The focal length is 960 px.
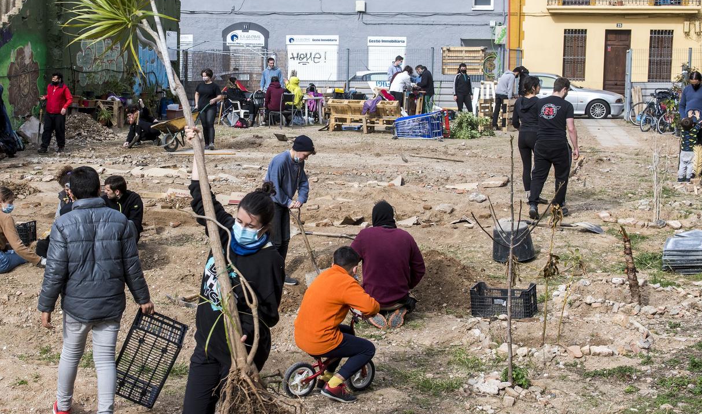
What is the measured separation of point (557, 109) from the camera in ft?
36.6

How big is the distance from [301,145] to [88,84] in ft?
51.1

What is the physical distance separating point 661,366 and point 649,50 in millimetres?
31700

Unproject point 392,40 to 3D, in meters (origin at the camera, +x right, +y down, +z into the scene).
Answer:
(1.59, -6.39, 36.72)

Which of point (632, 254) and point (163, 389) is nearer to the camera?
point (163, 389)

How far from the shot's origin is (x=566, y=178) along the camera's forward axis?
11508 mm

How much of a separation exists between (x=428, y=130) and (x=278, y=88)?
482 centimetres

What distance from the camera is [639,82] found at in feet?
107

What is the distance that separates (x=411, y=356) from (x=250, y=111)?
59.0 feet

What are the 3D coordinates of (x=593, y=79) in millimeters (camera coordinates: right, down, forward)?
(9013, -4784, 36623)

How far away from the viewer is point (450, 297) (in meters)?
8.79

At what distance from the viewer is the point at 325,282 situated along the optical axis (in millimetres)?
5933

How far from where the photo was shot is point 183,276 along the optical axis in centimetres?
894

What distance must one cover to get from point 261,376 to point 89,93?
62.9ft

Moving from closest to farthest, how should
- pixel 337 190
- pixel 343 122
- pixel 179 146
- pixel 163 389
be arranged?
pixel 163 389 < pixel 337 190 < pixel 179 146 < pixel 343 122

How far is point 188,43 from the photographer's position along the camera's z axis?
124ft

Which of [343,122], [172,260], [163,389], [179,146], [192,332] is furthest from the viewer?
[343,122]

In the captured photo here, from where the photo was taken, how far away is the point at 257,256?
5.02m

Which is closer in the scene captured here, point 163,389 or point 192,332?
point 163,389

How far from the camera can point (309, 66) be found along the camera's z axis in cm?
3701

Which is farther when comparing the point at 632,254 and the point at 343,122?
the point at 343,122

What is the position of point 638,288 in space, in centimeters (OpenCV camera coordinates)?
(249, 71, 860)

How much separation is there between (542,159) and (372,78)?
2129 centimetres
